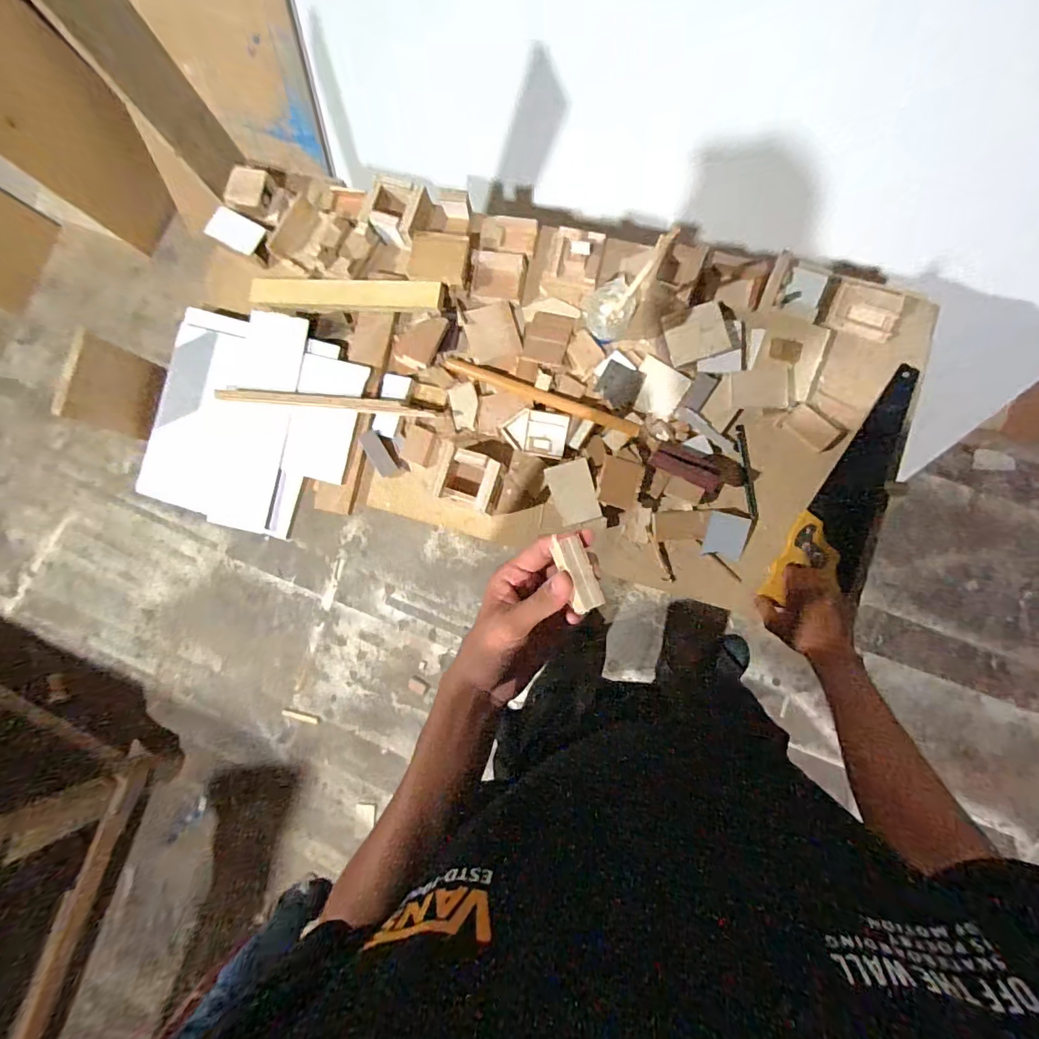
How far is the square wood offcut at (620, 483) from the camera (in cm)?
71.5
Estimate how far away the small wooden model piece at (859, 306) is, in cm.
71.8
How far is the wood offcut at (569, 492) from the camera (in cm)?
71.8
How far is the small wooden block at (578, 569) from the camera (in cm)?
33.4
